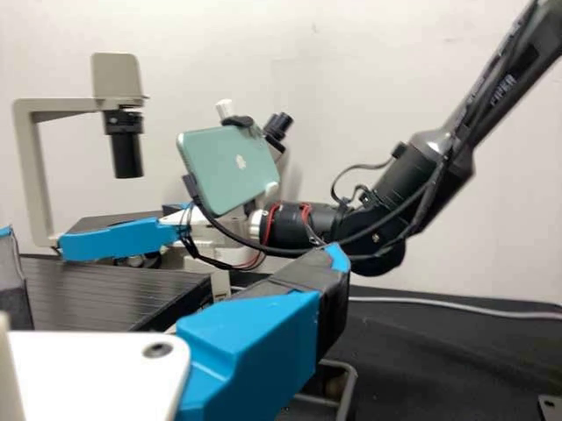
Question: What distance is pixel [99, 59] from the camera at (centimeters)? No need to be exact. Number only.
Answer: 55

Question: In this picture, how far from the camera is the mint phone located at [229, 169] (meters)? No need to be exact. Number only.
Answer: 0.34

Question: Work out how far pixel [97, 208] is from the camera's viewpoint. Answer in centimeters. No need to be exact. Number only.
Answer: 95

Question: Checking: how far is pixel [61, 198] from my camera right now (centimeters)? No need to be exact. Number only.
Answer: 97

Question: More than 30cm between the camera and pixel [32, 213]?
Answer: Yes.

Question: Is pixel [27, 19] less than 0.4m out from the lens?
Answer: No.

